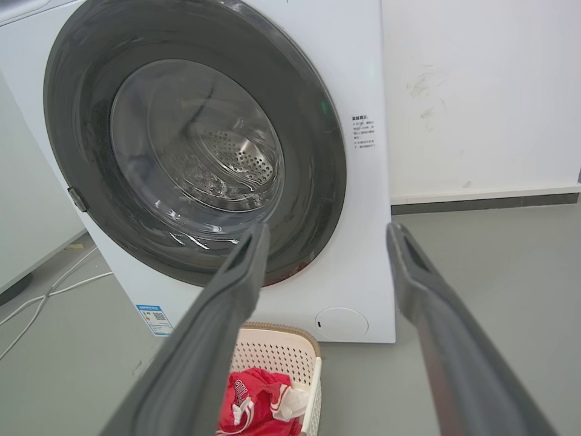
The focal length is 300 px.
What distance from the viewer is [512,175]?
950 millimetres

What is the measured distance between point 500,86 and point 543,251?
516 mm

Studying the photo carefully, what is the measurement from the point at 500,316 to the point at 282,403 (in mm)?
537

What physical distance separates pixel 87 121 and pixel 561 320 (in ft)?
3.360

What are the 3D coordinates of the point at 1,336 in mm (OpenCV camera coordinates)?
(-930, 384, 1012)

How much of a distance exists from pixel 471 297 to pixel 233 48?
30.09 inches

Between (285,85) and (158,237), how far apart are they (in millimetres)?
382

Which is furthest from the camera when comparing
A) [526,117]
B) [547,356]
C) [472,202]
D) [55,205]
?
[55,205]

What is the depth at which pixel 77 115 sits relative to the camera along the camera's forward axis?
1.614ft

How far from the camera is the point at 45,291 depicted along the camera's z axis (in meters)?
1.192

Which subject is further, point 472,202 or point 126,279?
point 472,202

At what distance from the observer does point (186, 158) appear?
57.4cm

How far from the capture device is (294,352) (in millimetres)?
601

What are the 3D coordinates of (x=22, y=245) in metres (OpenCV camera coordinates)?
(-1.007, 0.104, 1.192)

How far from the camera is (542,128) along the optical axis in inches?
33.95

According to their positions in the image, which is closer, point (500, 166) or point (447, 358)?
point (447, 358)

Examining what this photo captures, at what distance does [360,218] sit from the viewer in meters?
0.488

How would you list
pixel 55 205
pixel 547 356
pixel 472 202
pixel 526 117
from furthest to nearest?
1. pixel 55 205
2. pixel 472 202
3. pixel 526 117
4. pixel 547 356

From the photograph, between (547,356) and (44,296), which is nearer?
(547,356)

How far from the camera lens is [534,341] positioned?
1.925ft

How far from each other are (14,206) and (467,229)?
5.372 feet

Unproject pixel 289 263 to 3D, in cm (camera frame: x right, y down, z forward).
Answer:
(-0.2, 7.8, 51.8)

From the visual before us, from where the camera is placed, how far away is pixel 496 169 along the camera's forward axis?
37.49 inches
